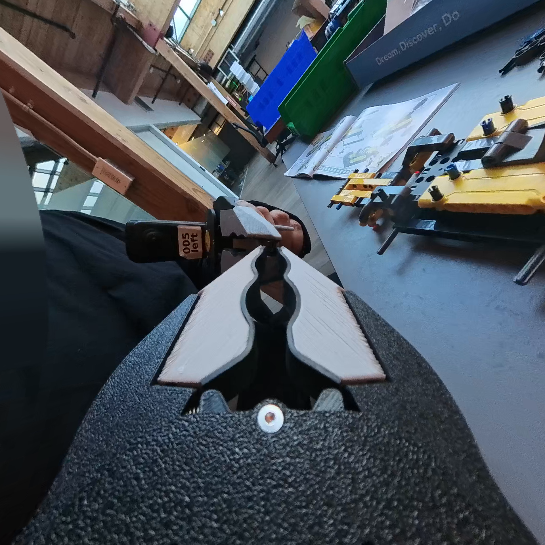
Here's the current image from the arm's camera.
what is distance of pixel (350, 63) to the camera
43.4 centimeters
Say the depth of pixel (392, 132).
29.3 centimeters
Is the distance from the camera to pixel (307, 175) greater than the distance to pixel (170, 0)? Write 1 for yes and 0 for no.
0
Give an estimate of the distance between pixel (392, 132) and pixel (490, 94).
10.1 centimeters
